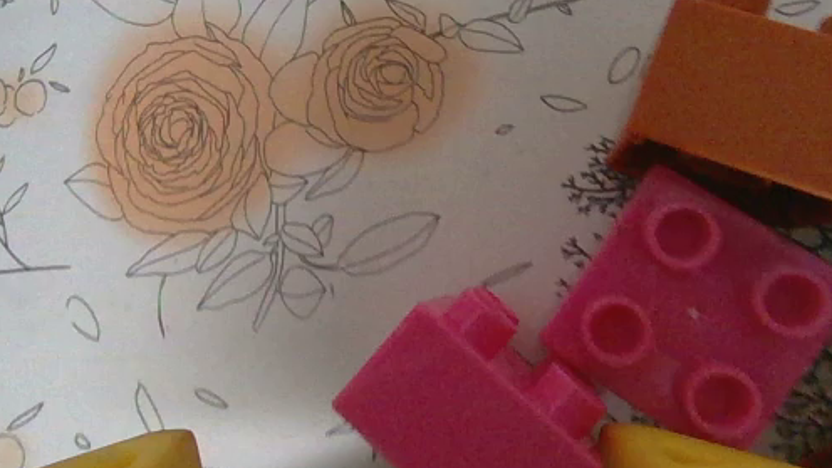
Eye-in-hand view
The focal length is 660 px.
- Which half of the photo, right or left, would you crop off to get rid of the orange-brown brick near 790,119?
- right
- Cropping away the half of the image with the pink brick near 700,312, which half would be kept, left or right?
- left
